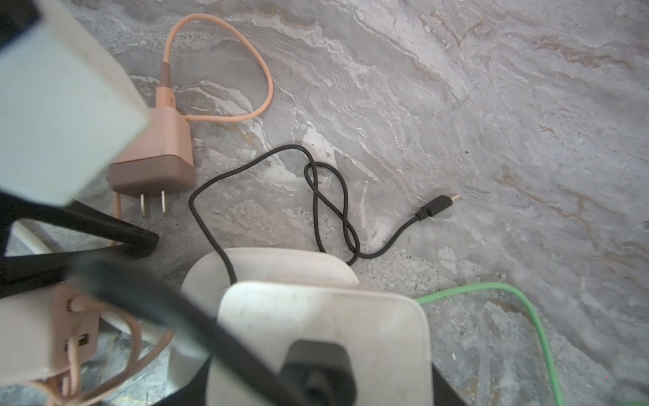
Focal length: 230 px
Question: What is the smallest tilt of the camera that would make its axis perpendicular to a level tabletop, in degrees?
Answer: About 11 deg

